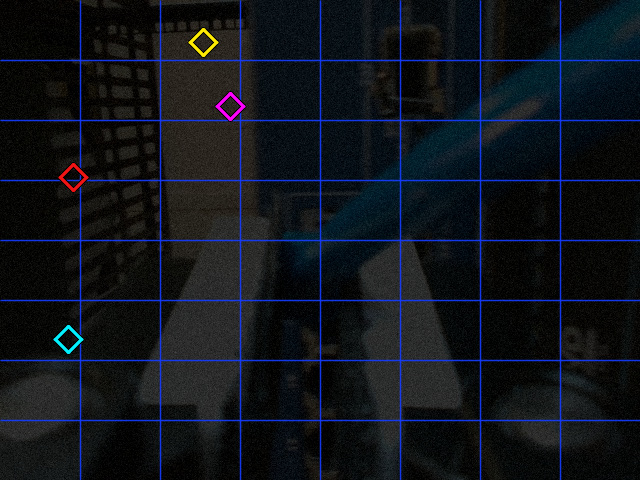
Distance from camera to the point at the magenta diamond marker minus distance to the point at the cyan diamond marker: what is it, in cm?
~146.7 cm.
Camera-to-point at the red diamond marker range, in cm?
~37.1 cm.
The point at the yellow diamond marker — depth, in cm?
~183.4 cm.
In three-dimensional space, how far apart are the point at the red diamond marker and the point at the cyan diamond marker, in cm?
~9.7 cm.
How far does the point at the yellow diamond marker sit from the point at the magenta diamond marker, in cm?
~20.8 cm.
